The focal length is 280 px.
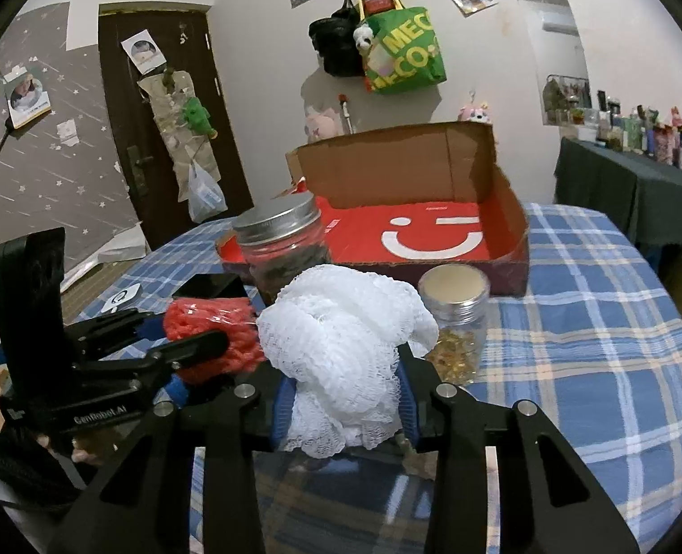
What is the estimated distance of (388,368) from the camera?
0.089 meters

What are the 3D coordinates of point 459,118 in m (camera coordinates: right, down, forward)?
(0.539, -0.719, 1.025)

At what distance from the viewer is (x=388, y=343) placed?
9.5 cm

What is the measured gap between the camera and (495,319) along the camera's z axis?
0.206 meters

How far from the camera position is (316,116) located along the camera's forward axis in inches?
49.50

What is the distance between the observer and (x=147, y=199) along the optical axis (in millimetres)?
1077

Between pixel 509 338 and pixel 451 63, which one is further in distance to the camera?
pixel 451 63

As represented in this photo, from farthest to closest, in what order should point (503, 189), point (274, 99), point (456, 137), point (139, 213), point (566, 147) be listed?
point (274, 99) → point (139, 213) → point (566, 147) → point (456, 137) → point (503, 189)

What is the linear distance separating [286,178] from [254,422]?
1677mm

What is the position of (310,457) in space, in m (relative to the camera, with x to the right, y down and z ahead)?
(-0.020, 0.114, 0.147)

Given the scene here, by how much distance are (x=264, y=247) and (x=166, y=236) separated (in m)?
1.359

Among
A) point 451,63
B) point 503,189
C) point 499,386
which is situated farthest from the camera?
point 451,63

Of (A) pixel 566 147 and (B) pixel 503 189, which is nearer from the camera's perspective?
(B) pixel 503 189

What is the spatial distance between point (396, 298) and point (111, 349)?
0.659 ft

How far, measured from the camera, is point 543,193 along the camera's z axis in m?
1.035

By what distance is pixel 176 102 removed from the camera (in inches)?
42.28

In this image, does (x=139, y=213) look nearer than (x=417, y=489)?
No

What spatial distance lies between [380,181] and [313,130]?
1000 millimetres

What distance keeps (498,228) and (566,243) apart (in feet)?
0.320

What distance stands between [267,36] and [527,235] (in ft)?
5.525

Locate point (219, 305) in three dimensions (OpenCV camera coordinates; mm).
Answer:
(-81, 19, 171)

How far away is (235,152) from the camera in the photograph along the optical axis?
5.180 ft

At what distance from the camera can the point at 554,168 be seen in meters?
0.941
